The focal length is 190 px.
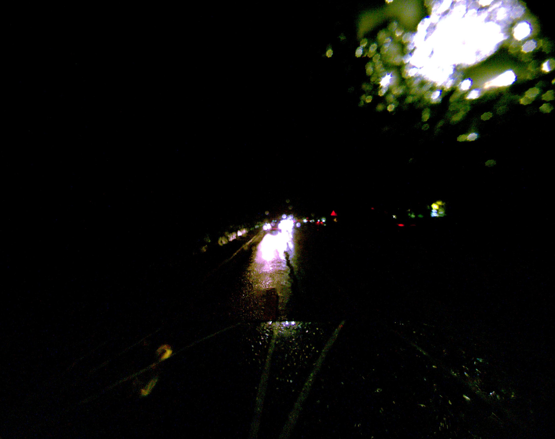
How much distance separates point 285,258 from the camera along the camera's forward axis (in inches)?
329

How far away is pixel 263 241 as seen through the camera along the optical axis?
15.2 metres

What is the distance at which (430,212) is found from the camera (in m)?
63.3

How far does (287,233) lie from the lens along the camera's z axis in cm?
2280

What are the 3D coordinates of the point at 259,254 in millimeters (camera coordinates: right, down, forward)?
(-921, 1609, 9523)

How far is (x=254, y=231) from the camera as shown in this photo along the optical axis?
23.0 m

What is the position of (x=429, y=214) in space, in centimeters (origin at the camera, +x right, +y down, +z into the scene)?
(4898, -238, 6308)

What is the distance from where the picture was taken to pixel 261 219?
4043 cm

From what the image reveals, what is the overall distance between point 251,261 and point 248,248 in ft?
12.0

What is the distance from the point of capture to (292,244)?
1302 centimetres

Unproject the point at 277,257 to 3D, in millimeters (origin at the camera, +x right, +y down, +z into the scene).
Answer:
(-62, 1587, 8561)

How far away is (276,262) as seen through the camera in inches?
304

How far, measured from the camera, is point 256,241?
14.8 meters

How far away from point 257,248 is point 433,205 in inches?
3164

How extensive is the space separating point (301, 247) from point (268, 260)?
3.75m
